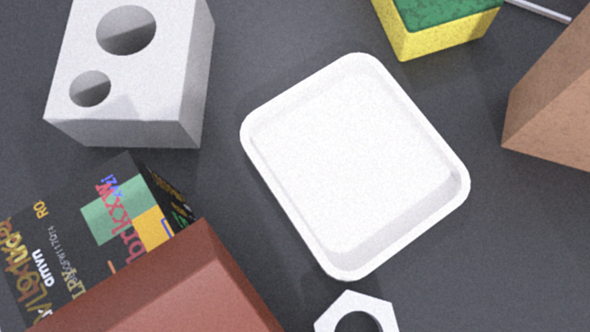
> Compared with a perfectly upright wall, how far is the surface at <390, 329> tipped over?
about 90°
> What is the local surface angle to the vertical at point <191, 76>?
about 0°
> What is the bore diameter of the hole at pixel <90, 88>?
about 2.1 centimetres
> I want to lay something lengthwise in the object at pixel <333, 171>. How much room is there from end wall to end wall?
about 10.0 centimetres
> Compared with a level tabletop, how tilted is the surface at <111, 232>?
about 0°
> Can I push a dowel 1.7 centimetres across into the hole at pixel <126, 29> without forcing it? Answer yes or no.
yes
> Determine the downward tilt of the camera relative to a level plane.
about 74°
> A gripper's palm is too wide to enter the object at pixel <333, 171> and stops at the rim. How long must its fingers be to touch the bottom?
about 1.0 centimetres
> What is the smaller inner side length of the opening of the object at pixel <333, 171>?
about 8.7 centimetres
